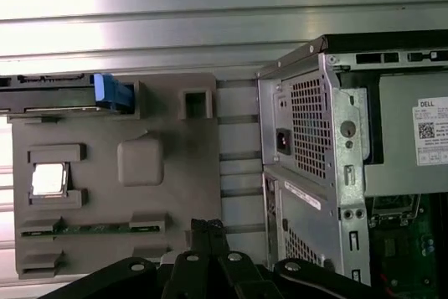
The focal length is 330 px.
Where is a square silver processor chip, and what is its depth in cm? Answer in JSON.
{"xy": [48, 179], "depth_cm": 33.8}
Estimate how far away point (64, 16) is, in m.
0.362
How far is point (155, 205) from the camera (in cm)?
35.2
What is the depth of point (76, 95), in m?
0.204
